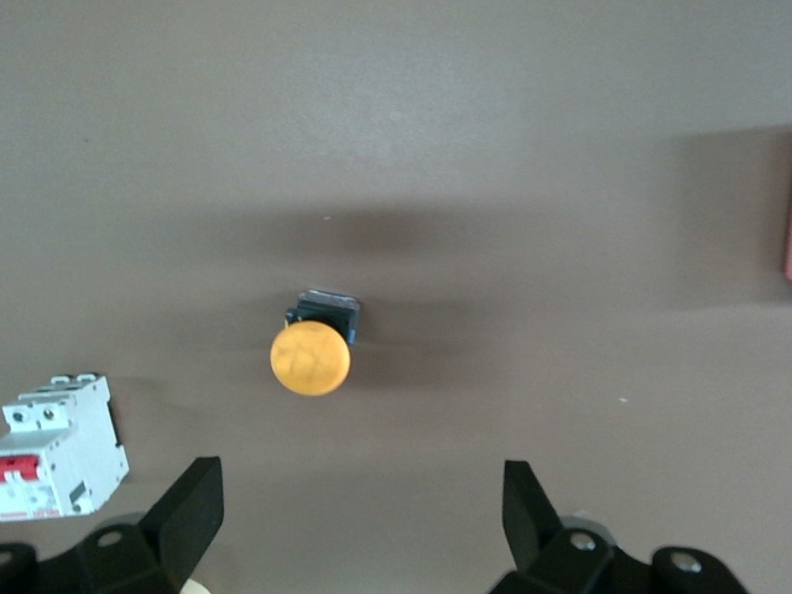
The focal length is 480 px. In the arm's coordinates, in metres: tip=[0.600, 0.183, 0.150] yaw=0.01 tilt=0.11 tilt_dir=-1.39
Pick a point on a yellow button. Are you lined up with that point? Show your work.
Yellow button: at (309, 355)
Spot straight below the gripper: (375, 336)
Error right in the image ≈ -0.031 m
Error up in the image ≈ 0.015 m (measured parallel to the ground, though from here the point appears below the landing spot)
Image right, in the arm's axes = (cos(yaw), sin(yaw)) = (cos(0.01), sin(0.01)) = (1.000, 0.010)
Image up, in the arm's axes = (-sin(yaw), cos(yaw)) = (-0.010, 1.000)
Move = error right · image right + error up · image up = -0.031 · (1.000, 0.010) + 0.015 · (-0.010, 1.000) = (-0.031, 0.015) m
Target = tip + move = (0.600, 0.183) + (-0.031, 0.015) = (0.569, 0.198) m
Length of the move = √((-0.031)² + 0.015²) = 0.034 m
Lined up (within 0.02 m)? 0.034 ≥ 0.02, so no
